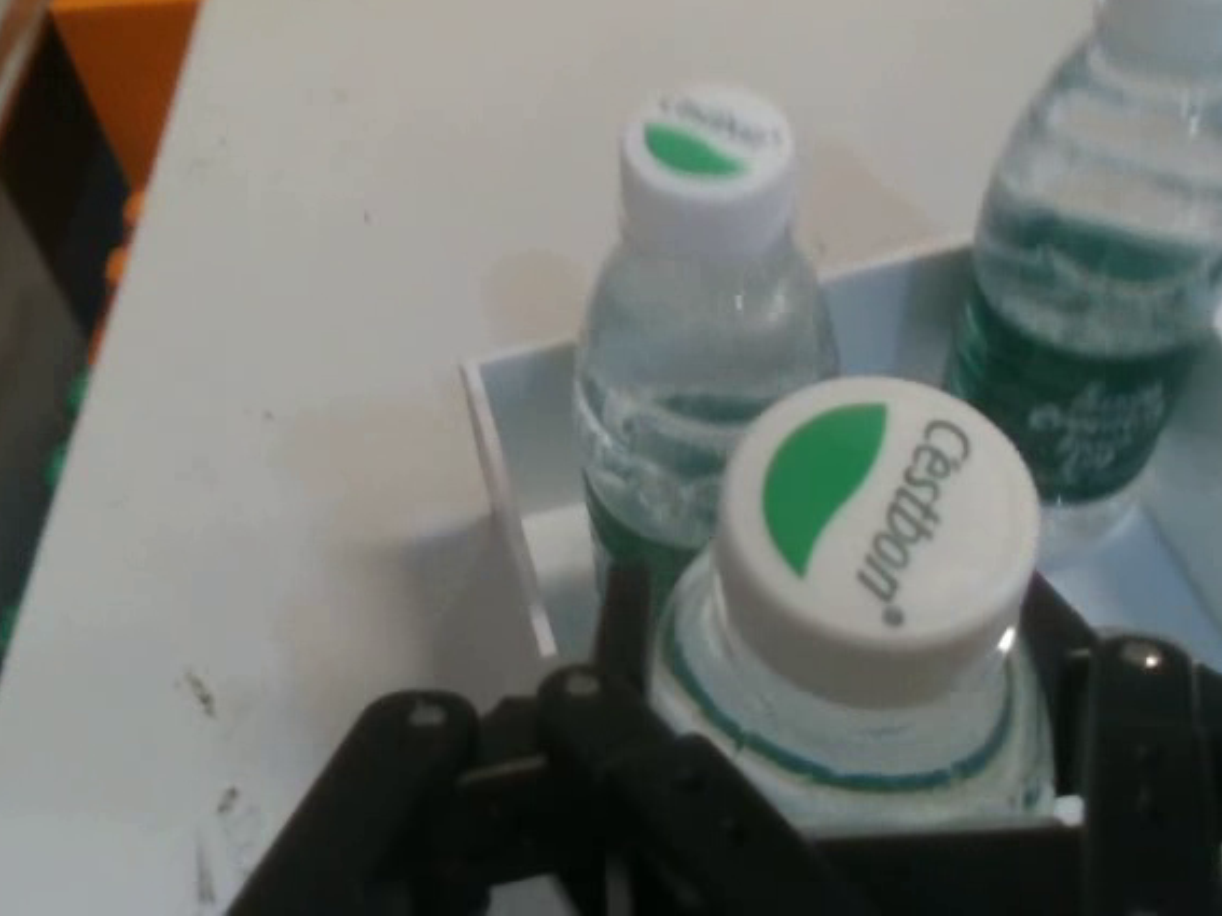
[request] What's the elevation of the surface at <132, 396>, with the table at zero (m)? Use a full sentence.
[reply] The surface at <132, 396> is 0.000 metres above the table.
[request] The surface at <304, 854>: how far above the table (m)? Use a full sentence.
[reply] The surface at <304, 854> is 0.238 metres above the table.
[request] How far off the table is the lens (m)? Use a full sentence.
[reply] The camera is 0.345 metres above the table.
